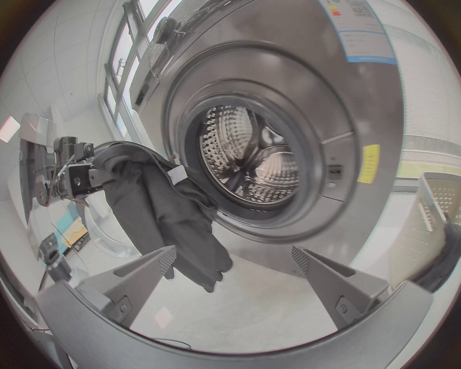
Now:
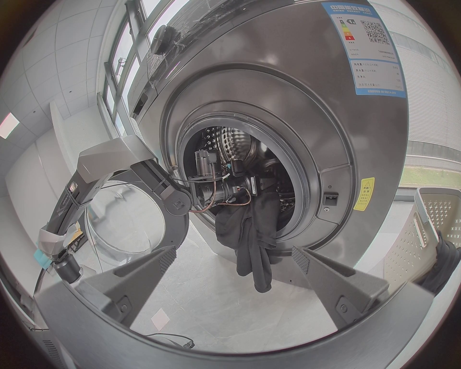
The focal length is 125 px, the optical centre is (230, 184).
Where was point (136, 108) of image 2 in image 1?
[137, 100]
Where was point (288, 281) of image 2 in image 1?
[292, 272]
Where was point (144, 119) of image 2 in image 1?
[145, 109]
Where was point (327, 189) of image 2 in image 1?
[330, 161]
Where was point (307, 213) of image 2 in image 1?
[311, 191]
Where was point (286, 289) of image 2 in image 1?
[290, 281]
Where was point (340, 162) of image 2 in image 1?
[342, 131]
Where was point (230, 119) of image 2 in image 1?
[230, 97]
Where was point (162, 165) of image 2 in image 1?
[163, 154]
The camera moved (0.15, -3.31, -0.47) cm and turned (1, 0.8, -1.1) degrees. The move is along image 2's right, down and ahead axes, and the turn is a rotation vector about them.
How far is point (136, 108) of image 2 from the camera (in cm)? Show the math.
In image 1: (137, 100)
Lens distortion: too large to triangulate
Depth by eye: about 27.6 cm
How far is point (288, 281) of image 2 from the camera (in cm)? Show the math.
In image 1: (292, 272)
Lens distortion: too large to triangulate
Depth by eye: about 38.2 cm
